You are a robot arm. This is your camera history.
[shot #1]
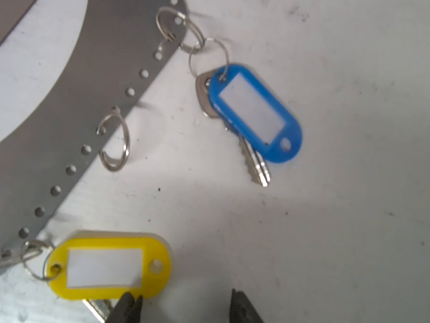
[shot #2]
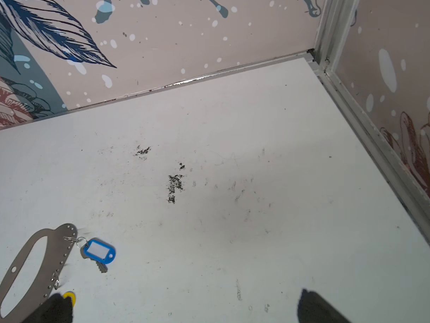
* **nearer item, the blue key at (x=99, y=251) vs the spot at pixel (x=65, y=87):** The blue key at (x=99, y=251).
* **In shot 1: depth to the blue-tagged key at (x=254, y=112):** 0.109 metres.
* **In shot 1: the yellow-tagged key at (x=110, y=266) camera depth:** 0.094 metres.
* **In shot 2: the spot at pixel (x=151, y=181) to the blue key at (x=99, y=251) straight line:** 0.121 metres.
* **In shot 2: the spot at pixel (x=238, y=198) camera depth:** 0.343 metres.
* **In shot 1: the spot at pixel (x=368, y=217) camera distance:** 0.114 metres.
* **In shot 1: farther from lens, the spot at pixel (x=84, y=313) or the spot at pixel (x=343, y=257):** The spot at pixel (x=343, y=257).
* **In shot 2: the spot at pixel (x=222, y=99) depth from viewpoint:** 0.457 metres.
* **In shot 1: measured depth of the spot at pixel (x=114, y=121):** 0.101 metres.
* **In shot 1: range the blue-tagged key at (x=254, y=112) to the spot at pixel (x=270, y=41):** 0.035 metres.
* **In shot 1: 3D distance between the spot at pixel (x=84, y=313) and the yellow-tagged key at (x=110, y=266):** 0.020 metres.
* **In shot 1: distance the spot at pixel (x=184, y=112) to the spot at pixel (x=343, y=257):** 0.091 metres.
